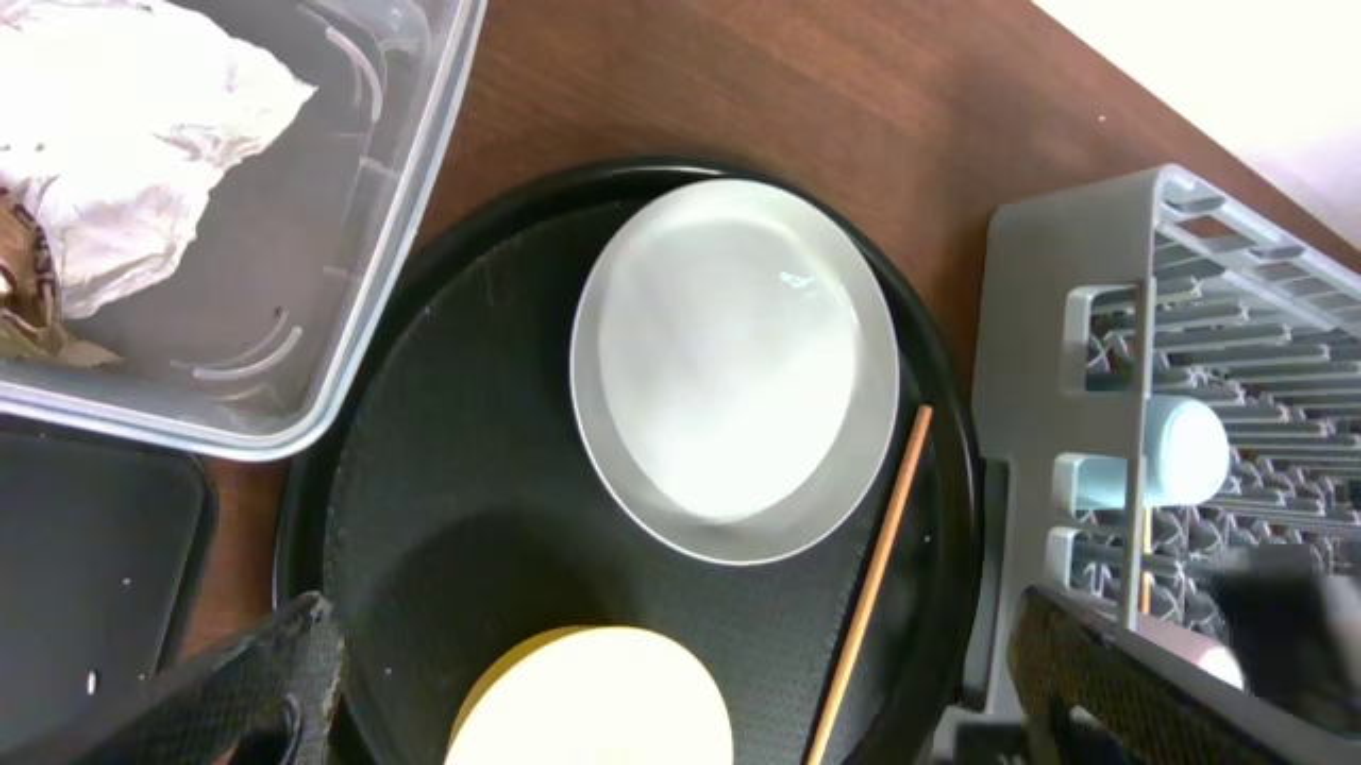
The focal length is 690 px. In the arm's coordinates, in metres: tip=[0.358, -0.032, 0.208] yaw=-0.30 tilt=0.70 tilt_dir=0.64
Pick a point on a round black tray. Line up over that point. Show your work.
Round black tray: pixel (449, 489)
Where the gripper would land: (449, 504)
Error right in the picture: about 0.000 m
Error up in the picture: about 0.006 m
Picture right, in the arm's axes = (cos(yaw), sin(yaw)) = (cos(-0.30), sin(-0.30)) = (0.955, -0.296)
Picture up, in the arm's axes = (-sin(yaw), cos(yaw)) = (0.296, 0.955)
Move = error right * picture right + error up * picture up = 0.000 * (0.955, -0.296) + 0.006 * (0.296, 0.955) = (0.002, 0.006) m
Goal = tip + move = (0.358, -0.032) + (0.002, 0.006) = (0.360, -0.026) m
Distance to move = sqrt(0.002^2 + 0.006^2) = 0.006 m
Already lined up (within 0.02 m)? 0.006 < 0.02, so yes
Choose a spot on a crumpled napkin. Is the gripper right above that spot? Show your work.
Crumpled napkin: pixel (128, 128)
Where the gripper would land: (449, 504)
Error right in the picture: about -0.110 m
Error up in the picture: about 0.126 m
Picture right, in the arm's axes = (cos(yaw), sin(yaw)) = (cos(-0.30), sin(-0.30)) = (0.955, -0.296)
Picture up, in the arm's axes = (-sin(yaw), cos(yaw)) = (0.296, 0.955)
Move = error right * picture right + error up * picture up = -0.110 * (0.955, -0.296) + 0.126 * (0.296, 0.955) = (-0.068, 0.153) m
Goal = tip + move = (0.358, -0.032) + (-0.068, 0.153) = (0.290, 0.121) m
Distance to move = sqrt((-0.068)^2 + 0.153^2) = 0.167 m
Lined up (within 0.02 m)? 0.167 >= 0.02, so no
